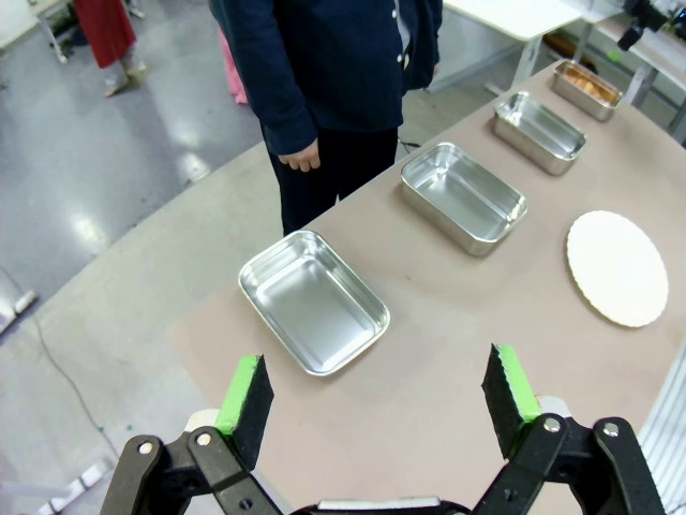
Length of the straight line joining the spot at pixel (503, 278) and the spot at pixel (206, 109)?
(A) 31.9ft
(B) 7.1ft
(C) 3.3ft
(D) 15.0ft
B
Length of the straight line joining the spot at pixel (446, 378) and the spot at pixel (421, 120)?
(A) 8.8ft
(B) 6.0ft
B
Length of the straight line joining the spot at pixel (76, 196) and the spot at pixel (165, 187)?
(A) 2.0ft
(B) 1.2ft
A
What depth would a depth sensor at the camera report for the spot at pixel (152, 132)?
(A) 3.5ft
(B) 6.8ft
B
Would you say the spot at pixel (503, 278) lies more than 0.85ft from where the camera is?
(A) Yes
(B) No
A
What's the distance from my viewpoint to the spot at pixel (446, 378)?
(A) 1.6ft
(B) 0.5ft
(C) 0.3ft
(D) 0.9ft
A
distance camera the spot at pixel (421, 120)
(A) 31.5ft
(B) 11.2ft
(C) 6.6ft
(D) 18.7ft
C
